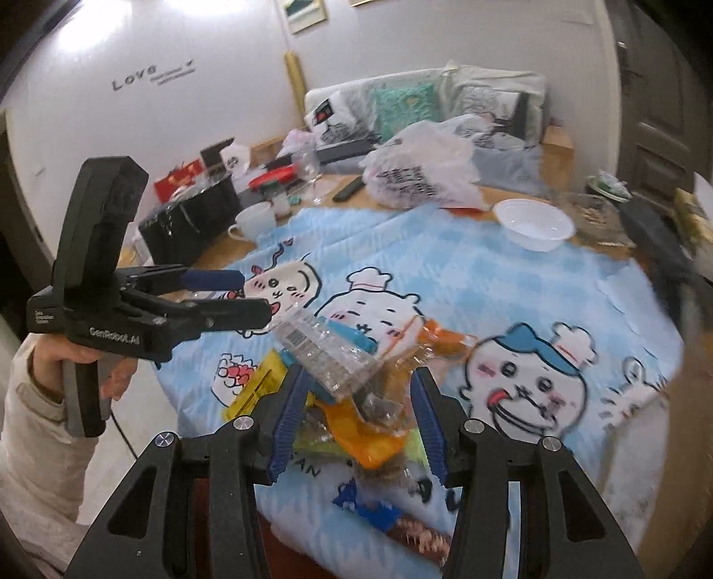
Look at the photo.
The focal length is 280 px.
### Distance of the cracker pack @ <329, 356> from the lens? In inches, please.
8.4 inches

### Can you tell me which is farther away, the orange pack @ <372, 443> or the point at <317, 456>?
the point at <317, 456>

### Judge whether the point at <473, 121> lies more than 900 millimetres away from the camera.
no

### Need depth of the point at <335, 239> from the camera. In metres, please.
0.469 metres

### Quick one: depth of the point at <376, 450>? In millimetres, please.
172 millimetres

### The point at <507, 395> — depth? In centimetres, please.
21.8 centimetres

